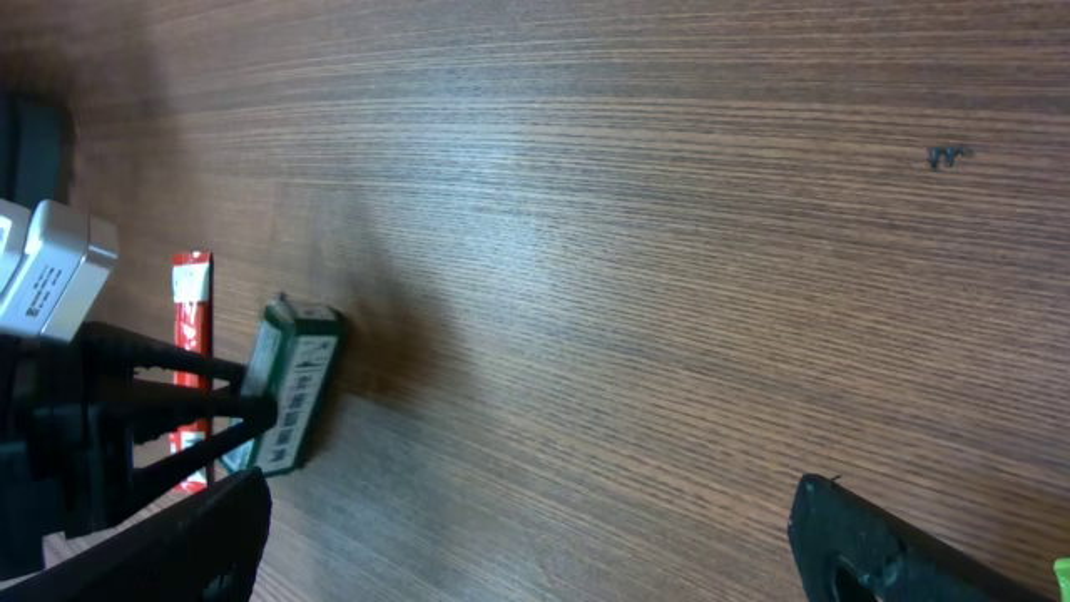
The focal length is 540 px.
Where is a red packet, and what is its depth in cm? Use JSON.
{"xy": [191, 265], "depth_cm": 35.1}
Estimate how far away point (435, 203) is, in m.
0.262
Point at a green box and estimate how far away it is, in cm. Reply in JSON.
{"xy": [298, 336], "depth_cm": 26.5}
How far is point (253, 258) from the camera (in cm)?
32.9
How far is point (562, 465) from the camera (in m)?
0.227
